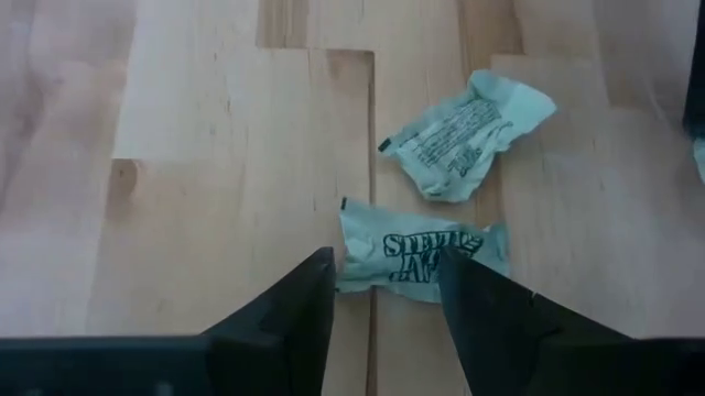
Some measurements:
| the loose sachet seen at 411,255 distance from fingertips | 0.8 cm |
